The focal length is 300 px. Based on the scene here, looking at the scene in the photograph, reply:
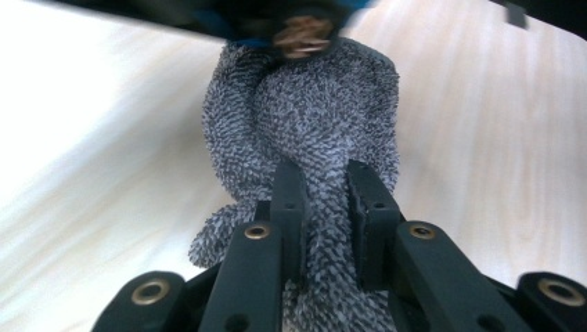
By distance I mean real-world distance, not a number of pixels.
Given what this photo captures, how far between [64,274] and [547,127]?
32.0cm

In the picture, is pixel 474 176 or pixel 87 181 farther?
pixel 474 176

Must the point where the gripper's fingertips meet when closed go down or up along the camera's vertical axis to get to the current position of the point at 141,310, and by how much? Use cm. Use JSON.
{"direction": "down", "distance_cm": 1.7}

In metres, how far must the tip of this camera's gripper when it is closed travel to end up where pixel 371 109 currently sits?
0.037

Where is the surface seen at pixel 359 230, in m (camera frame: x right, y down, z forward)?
(0.017, 0.016, 0.077)

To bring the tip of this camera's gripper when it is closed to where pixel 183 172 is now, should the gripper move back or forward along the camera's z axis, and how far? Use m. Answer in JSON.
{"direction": "forward", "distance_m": 0.042}

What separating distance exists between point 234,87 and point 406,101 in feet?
0.489

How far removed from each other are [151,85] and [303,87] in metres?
0.120

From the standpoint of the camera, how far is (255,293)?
0.052m

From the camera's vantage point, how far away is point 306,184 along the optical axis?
0.091 meters

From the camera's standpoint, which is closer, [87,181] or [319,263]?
[319,263]

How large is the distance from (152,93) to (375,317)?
170 millimetres

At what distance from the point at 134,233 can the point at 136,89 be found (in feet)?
0.302

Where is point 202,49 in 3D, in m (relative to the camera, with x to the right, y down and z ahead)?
(-0.064, -0.082, 0.210)

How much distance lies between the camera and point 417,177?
0.593 ft

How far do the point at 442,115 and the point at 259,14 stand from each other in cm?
17.1

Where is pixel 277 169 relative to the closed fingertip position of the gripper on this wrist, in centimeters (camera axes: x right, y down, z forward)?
(-1.5, -0.6, -1.8)

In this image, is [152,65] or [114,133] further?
[152,65]

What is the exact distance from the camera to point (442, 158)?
193 millimetres

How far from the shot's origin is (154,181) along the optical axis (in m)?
0.149

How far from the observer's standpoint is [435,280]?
54 millimetres

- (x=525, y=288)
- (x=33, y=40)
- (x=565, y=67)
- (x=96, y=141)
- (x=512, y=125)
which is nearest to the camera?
(x=525, y=288)

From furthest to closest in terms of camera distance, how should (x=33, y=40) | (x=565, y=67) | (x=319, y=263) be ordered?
(x=565, y=67) → (x=33, y=40) → (x=319, y=263)

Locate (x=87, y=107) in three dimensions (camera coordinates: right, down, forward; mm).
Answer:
(-115, -33, 167)

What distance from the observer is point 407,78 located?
0.235 metres

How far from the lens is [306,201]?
0.280 ft

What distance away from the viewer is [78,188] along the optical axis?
0.141m
